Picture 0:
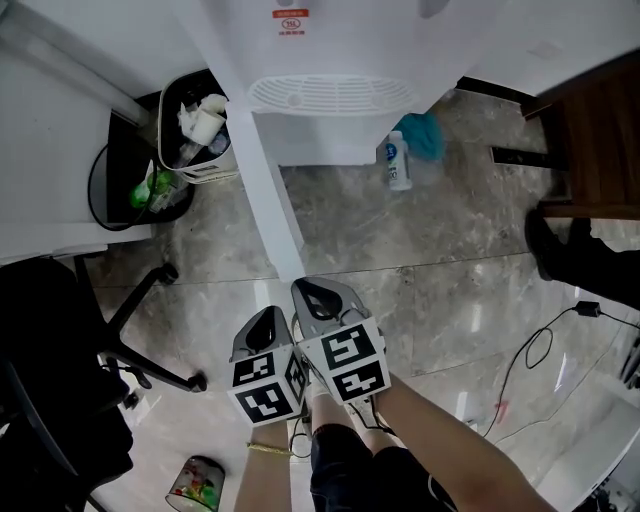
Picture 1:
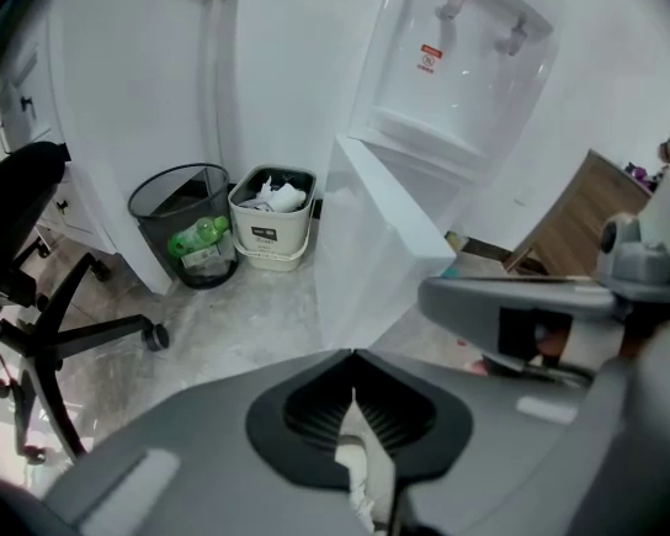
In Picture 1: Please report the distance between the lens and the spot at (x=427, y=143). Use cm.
23 cm.
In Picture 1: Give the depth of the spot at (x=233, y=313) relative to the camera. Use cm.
43 cm.
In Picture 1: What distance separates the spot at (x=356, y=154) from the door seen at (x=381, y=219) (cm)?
13 cm.
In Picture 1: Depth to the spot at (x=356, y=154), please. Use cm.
21 cm.
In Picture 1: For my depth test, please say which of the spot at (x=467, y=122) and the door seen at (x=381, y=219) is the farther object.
The spot at (x=467, y=122).
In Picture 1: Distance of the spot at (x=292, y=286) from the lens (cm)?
51 cm.
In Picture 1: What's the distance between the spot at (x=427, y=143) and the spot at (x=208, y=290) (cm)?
60 cm.
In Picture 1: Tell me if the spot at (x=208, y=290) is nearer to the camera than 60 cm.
Yes.
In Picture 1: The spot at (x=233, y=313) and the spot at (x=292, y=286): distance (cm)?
17 cm.
